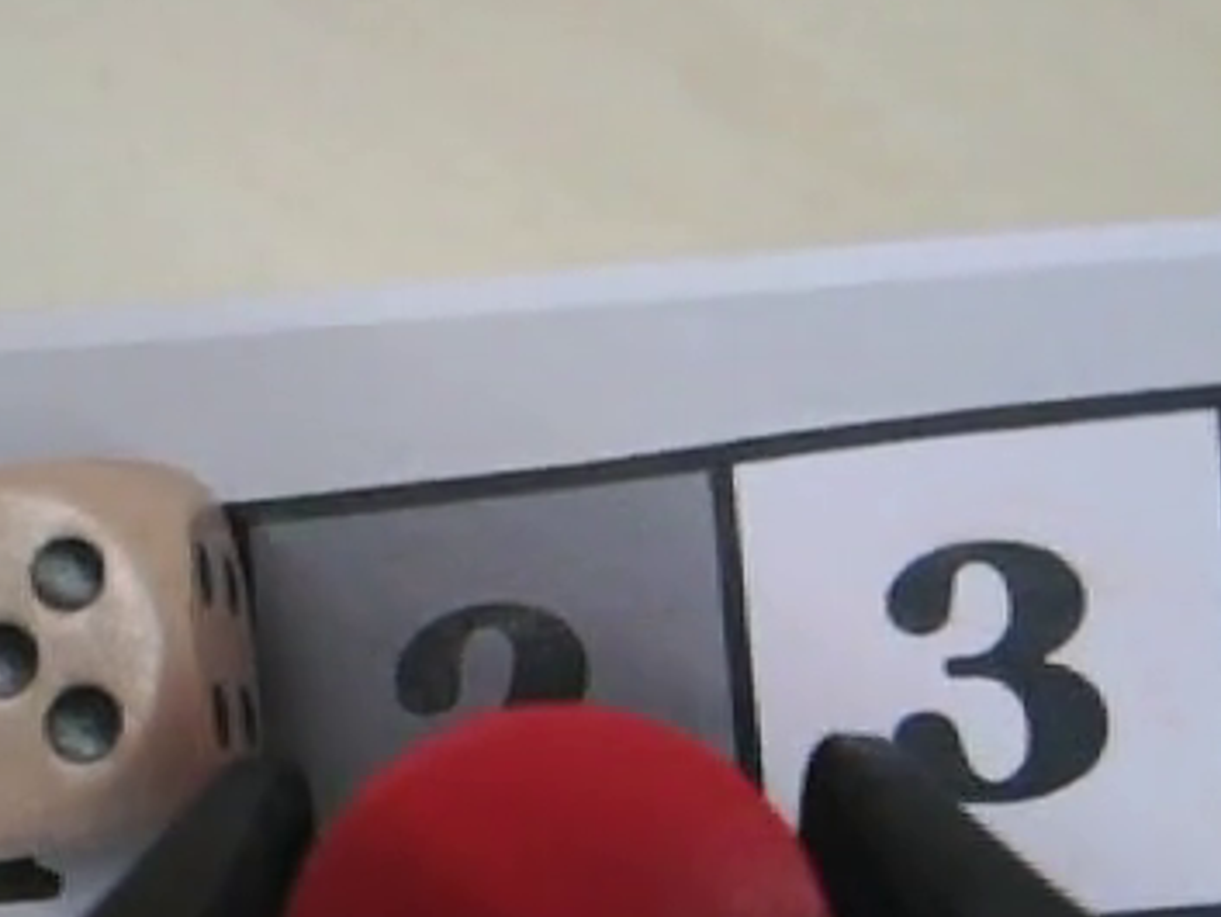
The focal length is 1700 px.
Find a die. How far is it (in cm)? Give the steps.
Location: (43, 686)
Edges: (15, 465), (61, 853)
Apparent span = √((61 − 15)² + (853 − 465)²) = 391 px
True span ≈ 3.0 cm
Depth = focal length × true span / apparent span = 1700 × 3.0 / 391 = 13.0 cm
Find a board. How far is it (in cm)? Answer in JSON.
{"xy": [1177, 527], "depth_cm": 15.8}
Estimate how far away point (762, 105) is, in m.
0.167
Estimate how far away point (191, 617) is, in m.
0.133
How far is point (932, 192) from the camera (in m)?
0.165
